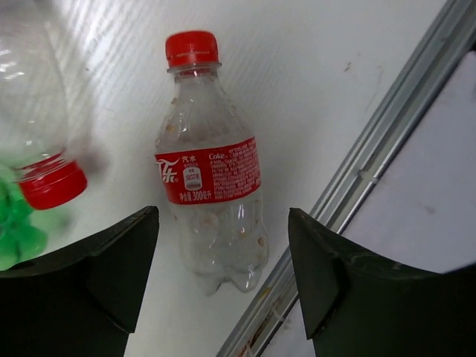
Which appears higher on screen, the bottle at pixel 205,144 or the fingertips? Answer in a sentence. The bottle at pixel 205,144 is higher in the picture.
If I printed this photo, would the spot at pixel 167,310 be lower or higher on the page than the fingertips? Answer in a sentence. The spot at pixel 167,310 is lower in the photo.
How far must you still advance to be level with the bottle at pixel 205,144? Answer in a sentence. The approach depth from the fingertips to the bottle at pixel 205,144 is about 0.033 metres.
